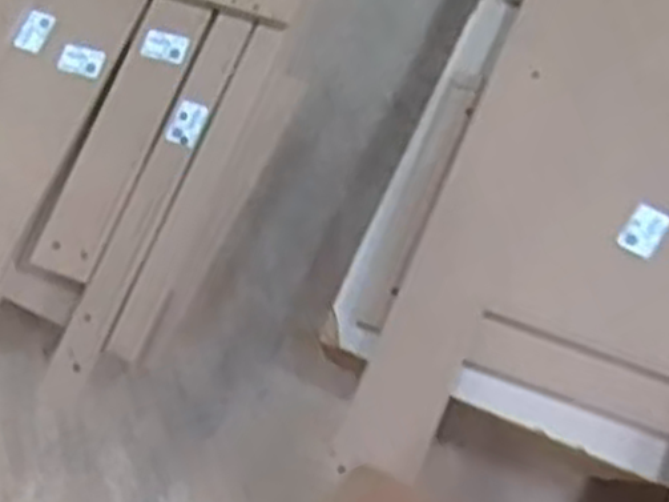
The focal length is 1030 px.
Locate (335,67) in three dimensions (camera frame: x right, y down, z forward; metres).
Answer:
(0.000, -0.267, 1.535)

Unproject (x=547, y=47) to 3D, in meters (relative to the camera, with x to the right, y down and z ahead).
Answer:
(0.275, -0.265, 1.409)

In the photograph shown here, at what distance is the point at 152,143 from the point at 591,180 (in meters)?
0.562

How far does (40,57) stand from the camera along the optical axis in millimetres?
1404

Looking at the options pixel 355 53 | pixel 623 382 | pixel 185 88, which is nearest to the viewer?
pixel 623 382

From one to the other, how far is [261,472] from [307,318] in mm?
227

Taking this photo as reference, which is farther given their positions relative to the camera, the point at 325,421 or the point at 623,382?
the point at 325,421

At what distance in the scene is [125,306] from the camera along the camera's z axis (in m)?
1.303

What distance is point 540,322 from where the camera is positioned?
4.189ft

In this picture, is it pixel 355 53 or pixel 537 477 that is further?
pixel 355 53

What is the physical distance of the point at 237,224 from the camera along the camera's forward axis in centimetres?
141.4

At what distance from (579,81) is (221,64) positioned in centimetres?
46.6

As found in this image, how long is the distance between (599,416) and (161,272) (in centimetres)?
57.2

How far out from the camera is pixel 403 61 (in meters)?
1.579

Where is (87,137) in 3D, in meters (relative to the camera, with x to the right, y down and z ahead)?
(-0.333, -0.153, 1.373)

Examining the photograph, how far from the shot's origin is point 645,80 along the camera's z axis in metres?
1.391

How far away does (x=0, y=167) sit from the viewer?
1.353 meters

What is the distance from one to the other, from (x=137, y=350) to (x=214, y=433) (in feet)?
0.568

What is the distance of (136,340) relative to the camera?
51.31 inches

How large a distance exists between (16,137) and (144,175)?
18.6 cm

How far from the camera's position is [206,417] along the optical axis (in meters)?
1.389

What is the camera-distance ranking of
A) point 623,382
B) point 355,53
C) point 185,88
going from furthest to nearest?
point 355,53, point 185,88, point 623,382

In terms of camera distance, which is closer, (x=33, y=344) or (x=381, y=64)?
(x=33, y=344)
